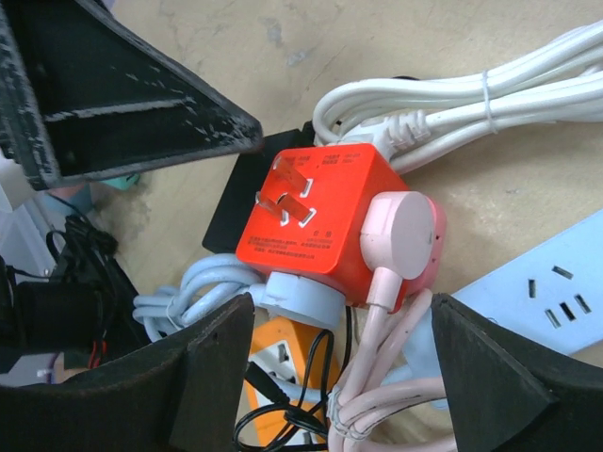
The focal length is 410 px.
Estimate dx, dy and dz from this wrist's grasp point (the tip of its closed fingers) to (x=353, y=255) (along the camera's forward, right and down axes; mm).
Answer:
(14, 6, -17)

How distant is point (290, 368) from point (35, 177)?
0.153 m

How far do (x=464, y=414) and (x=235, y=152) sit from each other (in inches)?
5.21

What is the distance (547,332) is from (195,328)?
0.448 feet

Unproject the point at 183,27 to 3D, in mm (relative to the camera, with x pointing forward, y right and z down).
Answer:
(410, -112, -191)

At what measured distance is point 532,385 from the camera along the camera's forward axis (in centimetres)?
6.5

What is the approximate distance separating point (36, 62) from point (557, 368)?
174mm

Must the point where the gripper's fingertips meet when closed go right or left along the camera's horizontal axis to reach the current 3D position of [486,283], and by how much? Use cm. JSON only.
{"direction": "right", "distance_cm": 6.7}

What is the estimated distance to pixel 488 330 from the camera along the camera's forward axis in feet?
0.322

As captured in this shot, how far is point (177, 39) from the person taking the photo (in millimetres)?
413

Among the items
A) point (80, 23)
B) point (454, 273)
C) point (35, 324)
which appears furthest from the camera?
point (35, 324)

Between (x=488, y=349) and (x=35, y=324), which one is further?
(x=35, y=324)

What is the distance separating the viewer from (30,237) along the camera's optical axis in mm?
540

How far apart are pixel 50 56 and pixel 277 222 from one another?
0.099 m

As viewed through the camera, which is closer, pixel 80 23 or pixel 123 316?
pixel 80 23

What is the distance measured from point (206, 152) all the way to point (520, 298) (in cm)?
14.5

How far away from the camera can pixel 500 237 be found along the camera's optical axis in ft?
0.654

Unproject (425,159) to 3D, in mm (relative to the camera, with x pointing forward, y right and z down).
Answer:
(201, 62, -33)

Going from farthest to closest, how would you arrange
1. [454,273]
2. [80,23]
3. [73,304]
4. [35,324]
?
1. [73,304]
2. [35,324]
3. [454,273]
4. [80,23]

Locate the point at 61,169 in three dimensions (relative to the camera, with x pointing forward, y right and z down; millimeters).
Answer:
(153, -83, -20)

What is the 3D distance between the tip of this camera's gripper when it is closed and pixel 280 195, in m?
0.063

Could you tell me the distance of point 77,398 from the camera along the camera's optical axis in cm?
5.4

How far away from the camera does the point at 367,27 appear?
0.895 ft

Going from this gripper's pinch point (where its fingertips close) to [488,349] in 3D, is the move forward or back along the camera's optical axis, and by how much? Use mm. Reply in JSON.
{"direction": "back", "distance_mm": 61}

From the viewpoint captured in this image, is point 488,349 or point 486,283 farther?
point 486,283

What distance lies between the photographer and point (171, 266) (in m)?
0.365

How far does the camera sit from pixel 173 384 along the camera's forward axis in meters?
0.082
